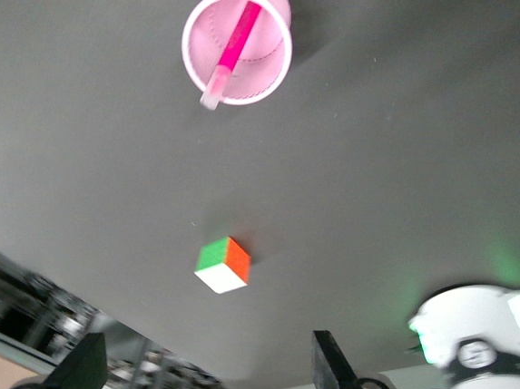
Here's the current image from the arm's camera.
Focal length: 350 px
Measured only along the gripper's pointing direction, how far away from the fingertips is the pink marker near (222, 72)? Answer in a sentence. Ignoring sideways offset, the pink marker near (222, 72) is ahead of the fingertips along the gripper's axis by 0.154 m.
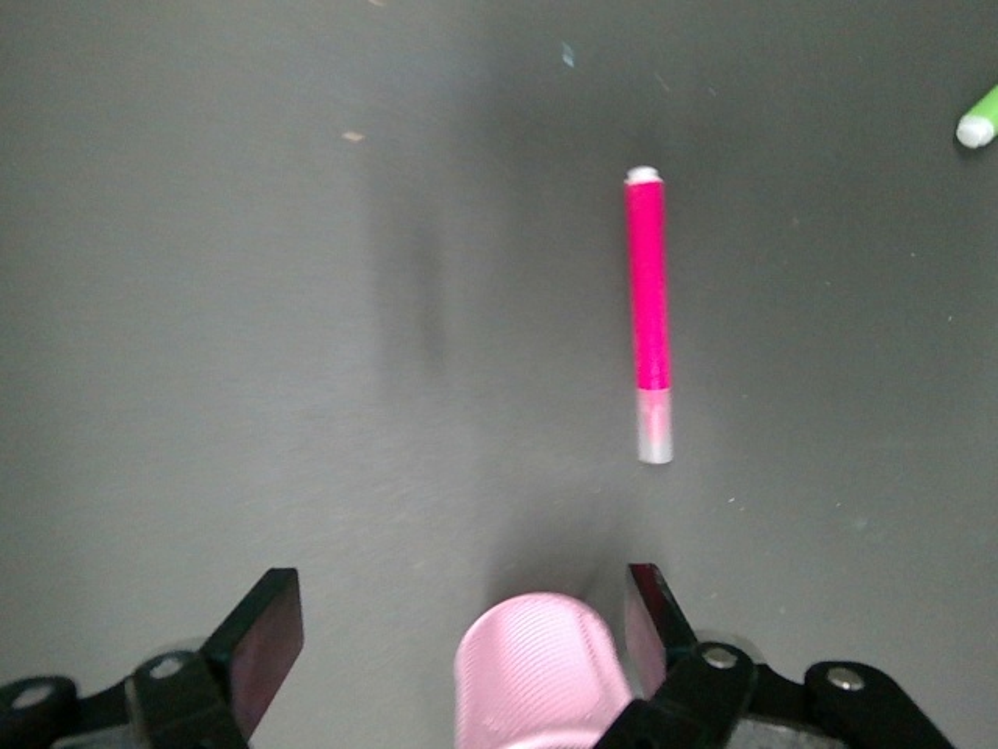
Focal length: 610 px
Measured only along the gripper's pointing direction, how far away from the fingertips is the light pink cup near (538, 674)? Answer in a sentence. Ignoring sideways offset, the light pink cup near (538, 674) is ahead of the fingertips along the gripper's axis by 0.078 m.
